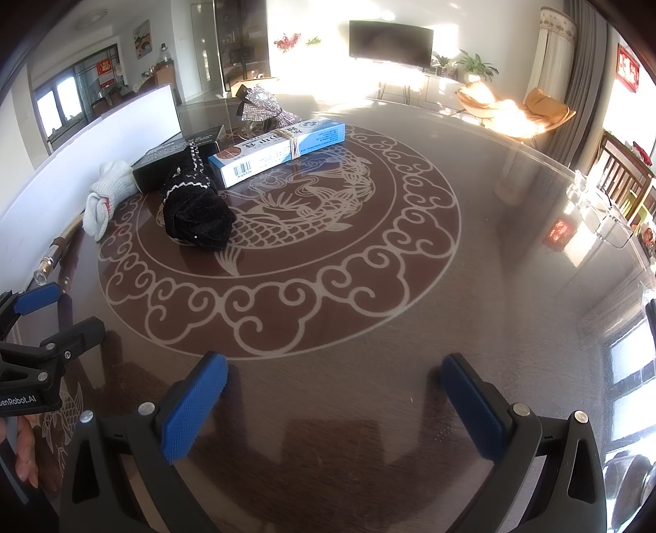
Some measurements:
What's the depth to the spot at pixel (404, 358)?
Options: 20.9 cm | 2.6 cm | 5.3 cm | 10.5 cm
10.5 cm
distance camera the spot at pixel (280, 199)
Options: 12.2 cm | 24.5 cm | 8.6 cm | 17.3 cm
17.3 cm
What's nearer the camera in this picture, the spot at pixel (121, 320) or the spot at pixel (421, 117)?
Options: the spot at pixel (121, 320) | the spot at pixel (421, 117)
the spot at pixel (121, 320)
